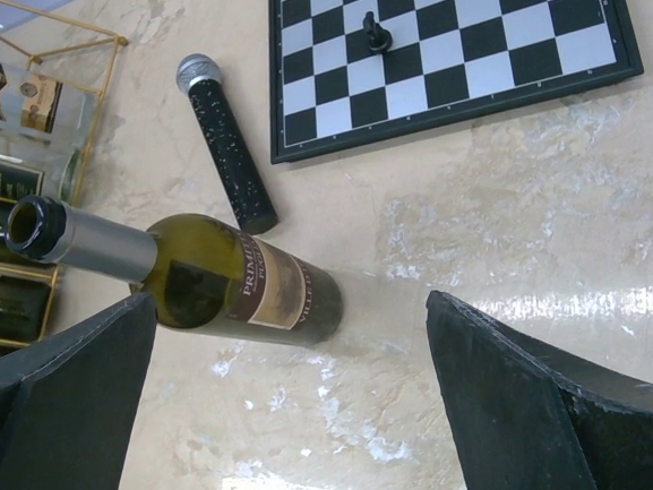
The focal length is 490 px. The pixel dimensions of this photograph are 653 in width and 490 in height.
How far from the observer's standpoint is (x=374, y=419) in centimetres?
41.3

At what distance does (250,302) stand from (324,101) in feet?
0.841

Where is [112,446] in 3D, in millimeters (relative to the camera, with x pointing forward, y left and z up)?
(112, 50, -47)

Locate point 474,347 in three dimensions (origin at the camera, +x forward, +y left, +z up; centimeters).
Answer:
(11.4, -3.3, -2.3)

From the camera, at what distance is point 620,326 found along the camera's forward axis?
0.362 meters

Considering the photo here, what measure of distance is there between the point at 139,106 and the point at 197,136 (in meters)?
0.117

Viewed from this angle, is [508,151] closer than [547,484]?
No

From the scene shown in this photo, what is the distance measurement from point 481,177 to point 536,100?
74 millimetres

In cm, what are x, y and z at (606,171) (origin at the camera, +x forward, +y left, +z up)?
(39.0, -21.4, 5.6)

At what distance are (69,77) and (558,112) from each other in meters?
0.658

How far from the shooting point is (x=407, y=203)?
447mm

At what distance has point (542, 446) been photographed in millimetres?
85

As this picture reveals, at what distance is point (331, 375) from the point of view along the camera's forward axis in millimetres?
437

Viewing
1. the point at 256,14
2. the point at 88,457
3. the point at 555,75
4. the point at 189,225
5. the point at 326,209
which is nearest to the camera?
the point at 88,457

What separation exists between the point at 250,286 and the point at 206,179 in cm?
28.1

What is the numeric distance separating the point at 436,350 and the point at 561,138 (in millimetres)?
330

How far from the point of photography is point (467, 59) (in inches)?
17.12

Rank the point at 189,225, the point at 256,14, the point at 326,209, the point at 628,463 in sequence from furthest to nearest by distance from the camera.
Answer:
the point at 256,14, the point at 326,209, the point at 189,225, the point at 628,463

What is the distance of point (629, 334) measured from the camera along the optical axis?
0.359 metres

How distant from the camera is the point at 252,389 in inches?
18.23

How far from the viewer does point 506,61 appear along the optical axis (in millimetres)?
421

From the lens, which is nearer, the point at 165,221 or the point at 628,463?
the point at 628,463

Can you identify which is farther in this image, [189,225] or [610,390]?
[189,225]
